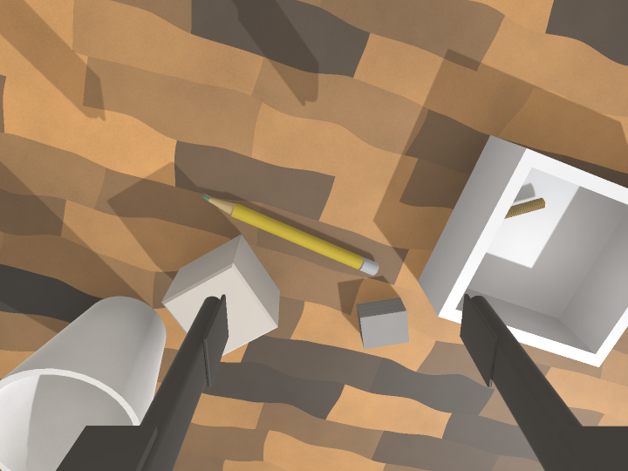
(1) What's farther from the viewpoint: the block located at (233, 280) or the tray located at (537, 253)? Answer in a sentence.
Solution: It's the tray.
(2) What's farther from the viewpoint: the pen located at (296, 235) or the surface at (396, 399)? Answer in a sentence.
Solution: It's the surface at (396, 399).
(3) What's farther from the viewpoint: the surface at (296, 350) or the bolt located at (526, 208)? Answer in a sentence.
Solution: It's the surface at (296, 350).
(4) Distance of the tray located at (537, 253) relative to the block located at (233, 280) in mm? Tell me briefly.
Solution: 175 mm or so.
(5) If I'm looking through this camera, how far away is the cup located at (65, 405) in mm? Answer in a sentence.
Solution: It's roughly 240 mm from the lens.
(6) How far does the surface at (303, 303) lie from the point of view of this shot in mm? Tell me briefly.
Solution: Looks like 271 mm.
